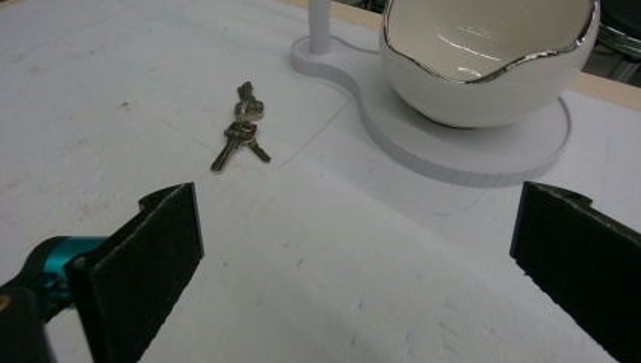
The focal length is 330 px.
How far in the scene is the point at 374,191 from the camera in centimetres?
23.0

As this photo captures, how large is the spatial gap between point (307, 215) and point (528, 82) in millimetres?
152

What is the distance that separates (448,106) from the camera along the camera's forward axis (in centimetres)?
20.9

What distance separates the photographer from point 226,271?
0.193m

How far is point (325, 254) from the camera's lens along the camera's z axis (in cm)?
20.0

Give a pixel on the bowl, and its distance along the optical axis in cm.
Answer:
[487,52], 26.9 cm

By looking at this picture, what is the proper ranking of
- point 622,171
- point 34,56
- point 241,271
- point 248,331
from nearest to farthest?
point 248,331
point 241,271
point 622,171
point 34,56

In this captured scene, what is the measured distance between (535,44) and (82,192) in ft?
1.131

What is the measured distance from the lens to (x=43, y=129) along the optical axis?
273 mm

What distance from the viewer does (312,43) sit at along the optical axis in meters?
0.317

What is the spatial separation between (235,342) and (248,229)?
0.223 feet

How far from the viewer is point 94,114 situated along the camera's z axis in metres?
0.285

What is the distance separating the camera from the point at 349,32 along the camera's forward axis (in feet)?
1.222

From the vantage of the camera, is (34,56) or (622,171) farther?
(34,56)

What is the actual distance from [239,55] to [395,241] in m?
0.255

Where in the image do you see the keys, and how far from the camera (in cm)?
[242, 136], 25.8 cm

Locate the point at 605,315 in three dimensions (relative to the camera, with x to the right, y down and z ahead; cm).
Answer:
(5.9, 2.7, 6.7)

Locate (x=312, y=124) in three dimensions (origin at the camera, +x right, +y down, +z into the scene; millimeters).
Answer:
(-6, -48, 274)

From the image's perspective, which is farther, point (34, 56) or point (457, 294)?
point (34, 56)
